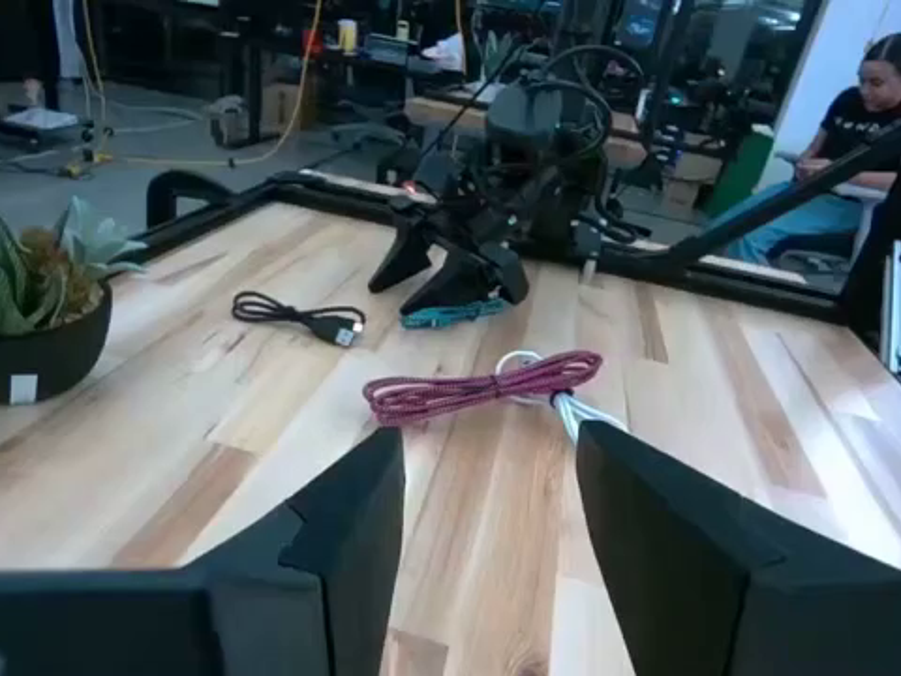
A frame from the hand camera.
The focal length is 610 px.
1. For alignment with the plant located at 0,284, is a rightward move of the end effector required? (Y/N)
N
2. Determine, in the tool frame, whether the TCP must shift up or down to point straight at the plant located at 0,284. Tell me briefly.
Move the gripper down.
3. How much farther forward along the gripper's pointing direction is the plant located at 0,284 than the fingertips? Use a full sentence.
Along the gripper's pointing direction, the plant located at 0,284 lies ahead of the fingertips by 20.4 cm.
